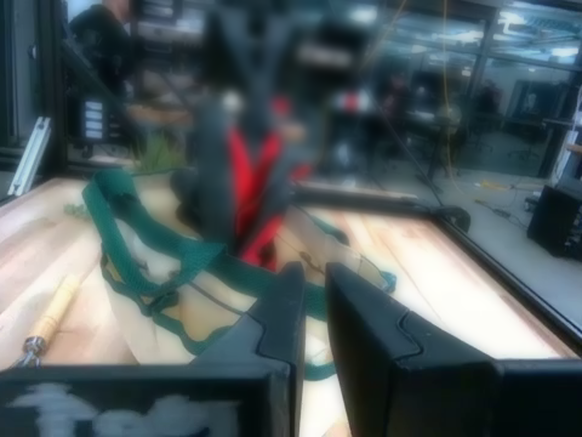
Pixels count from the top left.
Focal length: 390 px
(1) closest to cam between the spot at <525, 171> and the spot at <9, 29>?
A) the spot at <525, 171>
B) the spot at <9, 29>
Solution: B) the spot at <9, 29>
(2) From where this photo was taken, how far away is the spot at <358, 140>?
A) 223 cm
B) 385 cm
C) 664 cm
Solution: B) 385 cm
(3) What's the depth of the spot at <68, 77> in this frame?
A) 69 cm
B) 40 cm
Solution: A) 69 cm
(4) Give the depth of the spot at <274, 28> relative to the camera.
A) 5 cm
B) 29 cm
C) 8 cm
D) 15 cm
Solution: B) 29 cm
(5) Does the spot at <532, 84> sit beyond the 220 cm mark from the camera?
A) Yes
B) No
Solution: A) Yes
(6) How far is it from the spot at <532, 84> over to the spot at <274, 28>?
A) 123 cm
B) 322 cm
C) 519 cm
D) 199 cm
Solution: C) 519 cm
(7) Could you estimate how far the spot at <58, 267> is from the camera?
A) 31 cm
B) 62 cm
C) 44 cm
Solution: C) 44 cm
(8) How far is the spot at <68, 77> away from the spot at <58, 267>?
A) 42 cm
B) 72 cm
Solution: A) 42 cm
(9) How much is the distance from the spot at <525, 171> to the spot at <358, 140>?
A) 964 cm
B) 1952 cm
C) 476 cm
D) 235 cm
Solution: D) 235 cm
